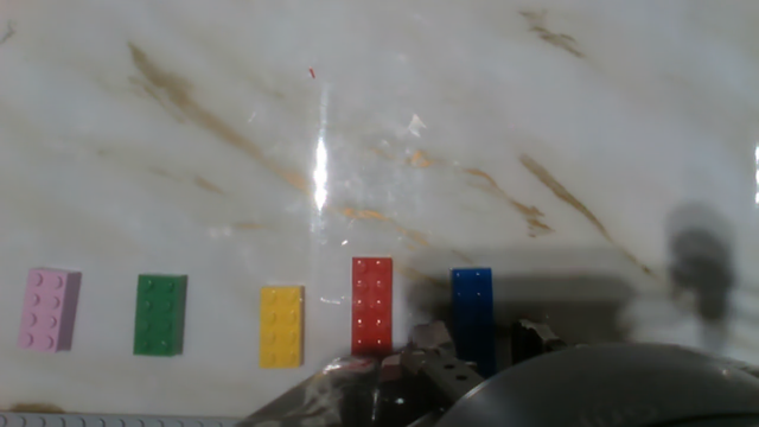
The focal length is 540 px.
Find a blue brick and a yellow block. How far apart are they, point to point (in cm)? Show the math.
Blue brick: pixel (470, 279), depth ~ 21.9 cm
Yellow block: pixel (280, 355), depth ~ 21.6 cm
Gap in the image plane ~ 8.2 cm
Depth gap = 21.9 - 21.6 = 0.3 cm
Straight-line distance = sqrt(gap in the image plane**2 + depth gap**2) = sqrt(8.2**2 + 0.3**2) = 8.2 cm
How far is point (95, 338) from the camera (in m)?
0.222
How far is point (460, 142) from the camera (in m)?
0.226
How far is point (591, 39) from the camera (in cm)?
22.8
